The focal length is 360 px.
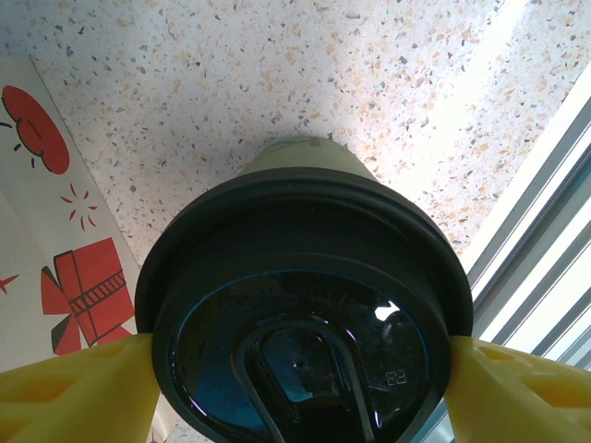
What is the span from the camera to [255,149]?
0.18m

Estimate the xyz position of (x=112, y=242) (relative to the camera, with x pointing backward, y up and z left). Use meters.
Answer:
(-0.200, -0.012, 0.103)

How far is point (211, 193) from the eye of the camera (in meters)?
0.08

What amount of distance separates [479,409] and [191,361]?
0.212ft

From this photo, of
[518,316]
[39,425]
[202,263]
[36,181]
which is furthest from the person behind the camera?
[518,316]

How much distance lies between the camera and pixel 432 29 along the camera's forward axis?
0.517 ft

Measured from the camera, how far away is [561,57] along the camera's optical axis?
0.16 meters

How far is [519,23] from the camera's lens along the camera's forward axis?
0.15 meters

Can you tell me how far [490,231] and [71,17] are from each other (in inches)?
9.50

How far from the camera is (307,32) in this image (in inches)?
6.32

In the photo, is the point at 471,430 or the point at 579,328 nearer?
the point at 471,430

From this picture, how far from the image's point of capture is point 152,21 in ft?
0.53

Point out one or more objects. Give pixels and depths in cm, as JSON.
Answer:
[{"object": "coffee cup", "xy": [305, 268], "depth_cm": 7.2}]

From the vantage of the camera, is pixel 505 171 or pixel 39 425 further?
pixel 505 171

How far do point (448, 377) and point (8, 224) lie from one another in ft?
0.53

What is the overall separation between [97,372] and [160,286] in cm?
2.5

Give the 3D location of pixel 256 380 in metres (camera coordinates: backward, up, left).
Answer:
(-0.087, -0.039, 0.009)

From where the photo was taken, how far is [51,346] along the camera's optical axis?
14.5 centimetres
